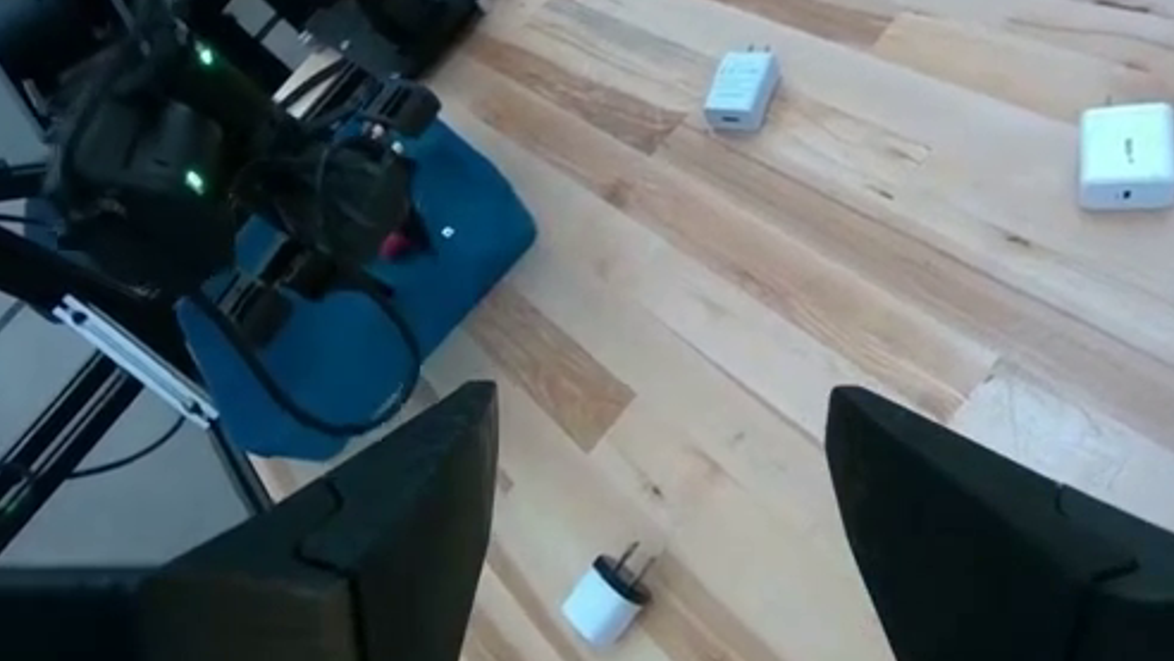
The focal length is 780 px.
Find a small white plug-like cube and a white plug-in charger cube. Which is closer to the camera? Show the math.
Small white plug-like cube: at (1129, 134), depth ≈ 37.3 cm
White plug-in charger cube: at (743, 87), depth ≈ 50.6 cm
Compare the depths: 37.3 < 50.6
Closer to the camera: small white plug-like cube
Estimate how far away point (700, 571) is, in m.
0.40
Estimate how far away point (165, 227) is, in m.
0.33
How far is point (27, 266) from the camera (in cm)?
59.4
